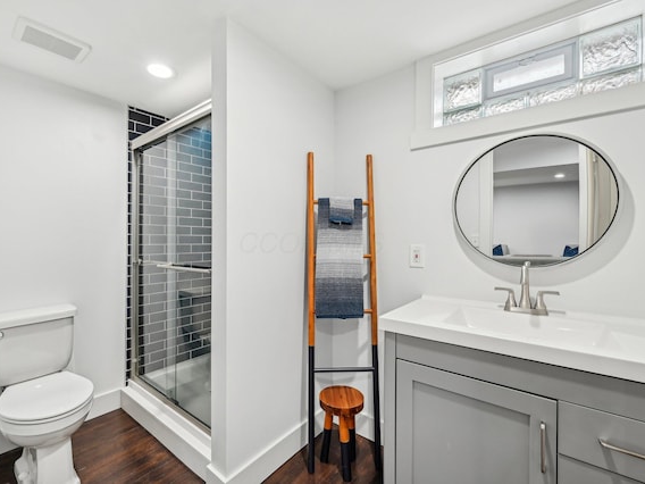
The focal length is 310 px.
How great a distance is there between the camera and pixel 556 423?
96 cm

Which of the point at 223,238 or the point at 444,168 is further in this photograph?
the point at 444,168

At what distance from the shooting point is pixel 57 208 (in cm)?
187

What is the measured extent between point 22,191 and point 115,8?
1.20 metres

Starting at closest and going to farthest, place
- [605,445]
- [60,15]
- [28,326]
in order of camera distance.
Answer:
[605,445], [60,15], [28,326]

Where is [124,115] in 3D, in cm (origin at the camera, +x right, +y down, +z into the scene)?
(-144, -92, 217)

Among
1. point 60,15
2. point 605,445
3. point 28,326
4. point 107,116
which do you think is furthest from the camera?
point 107,116

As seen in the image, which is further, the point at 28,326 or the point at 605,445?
the point at 28,326

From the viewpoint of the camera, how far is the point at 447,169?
5.43 ft

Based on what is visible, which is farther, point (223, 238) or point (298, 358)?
point (298, 358)

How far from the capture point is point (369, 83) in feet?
6.33

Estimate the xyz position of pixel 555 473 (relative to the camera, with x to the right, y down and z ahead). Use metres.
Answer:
(0.70, 0.70, 0.96)

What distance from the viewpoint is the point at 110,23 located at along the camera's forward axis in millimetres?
1371

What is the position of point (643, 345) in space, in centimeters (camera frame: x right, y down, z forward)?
(105, 34, 106)

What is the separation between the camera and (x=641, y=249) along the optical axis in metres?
1.24

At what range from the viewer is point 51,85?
1.84 m

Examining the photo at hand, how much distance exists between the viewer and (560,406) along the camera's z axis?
954mm

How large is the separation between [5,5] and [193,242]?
1.32m

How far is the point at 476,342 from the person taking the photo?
108 centimetres

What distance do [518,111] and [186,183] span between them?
189 centimetres

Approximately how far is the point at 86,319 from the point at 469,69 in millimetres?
2800

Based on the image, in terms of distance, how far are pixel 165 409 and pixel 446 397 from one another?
66.3 inches

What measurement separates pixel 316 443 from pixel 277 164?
1.65 metres
